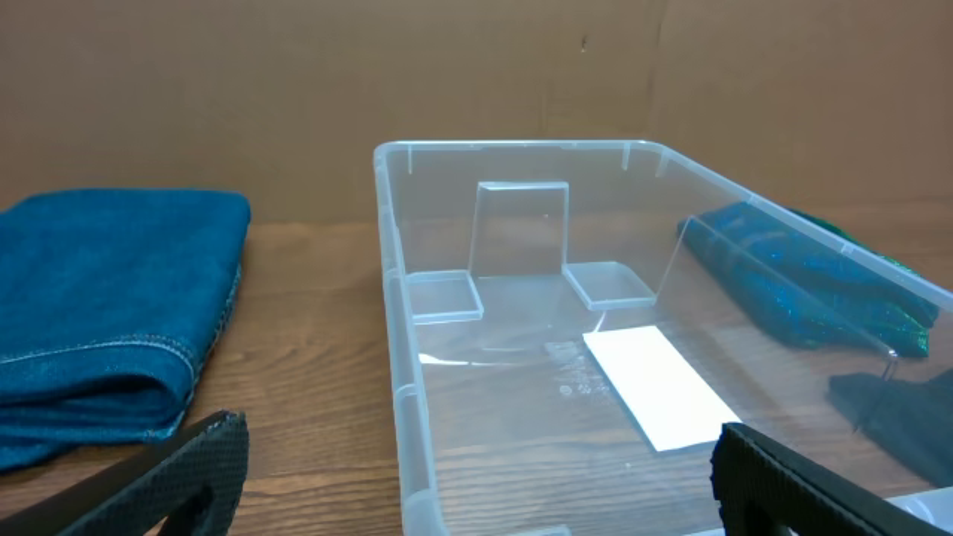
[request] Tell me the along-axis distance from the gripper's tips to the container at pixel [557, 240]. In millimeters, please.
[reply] Close to 379mm.
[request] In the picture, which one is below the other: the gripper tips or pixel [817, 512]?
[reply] Pixel [817, 512] appears below the gripper tips in the picture.
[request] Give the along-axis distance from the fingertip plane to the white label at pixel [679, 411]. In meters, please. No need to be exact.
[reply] I'd say 0.19m.
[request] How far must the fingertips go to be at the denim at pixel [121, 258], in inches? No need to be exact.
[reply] 16in in a straight line.
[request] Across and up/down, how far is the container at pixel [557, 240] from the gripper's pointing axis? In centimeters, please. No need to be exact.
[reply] The sideways and vertical offset from the gripper's axis to the container at pixel [557, 240] is 8cm to the right and 12cm down.
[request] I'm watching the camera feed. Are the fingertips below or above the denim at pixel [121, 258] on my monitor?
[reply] The fingertips appear below the denim at pixel [121, 258] in the picture.
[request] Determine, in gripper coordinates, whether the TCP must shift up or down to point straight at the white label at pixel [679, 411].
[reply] To aim directly at the white label at pixel [679, 411], the end effector must shift, in its own frame, down.
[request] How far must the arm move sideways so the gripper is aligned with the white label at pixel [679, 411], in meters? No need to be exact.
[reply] For the white label at pixel [679, 411]: 0.14m to the right.
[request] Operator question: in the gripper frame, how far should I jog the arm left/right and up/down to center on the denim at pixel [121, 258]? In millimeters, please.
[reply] The in-plane displacement from the gripper axis to the denim at pixel [121, 258] amounts to 287mm to the left and 89mm down.
